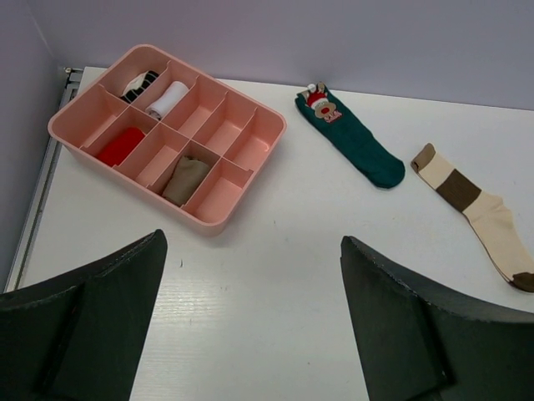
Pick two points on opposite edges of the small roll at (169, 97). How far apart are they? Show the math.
True size ≈ 8.3 cm
Endpoints: (152, 115), (184, 83)
Apparent size = √((184 - 152)² + (115 - 83)²) = 45 px
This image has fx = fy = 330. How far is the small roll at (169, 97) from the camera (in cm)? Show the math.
Distance from the camera = focal length · true size / apparent size = 330 · 8.3 / 45 = 60.9 cm
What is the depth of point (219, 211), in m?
0.551
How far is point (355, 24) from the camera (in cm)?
56.7
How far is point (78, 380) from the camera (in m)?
0.082
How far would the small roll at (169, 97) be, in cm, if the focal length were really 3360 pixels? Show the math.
Distance from the camera = focal length · true size / apparent size = 3360 · 8.3 / 45 = 619.7 cm
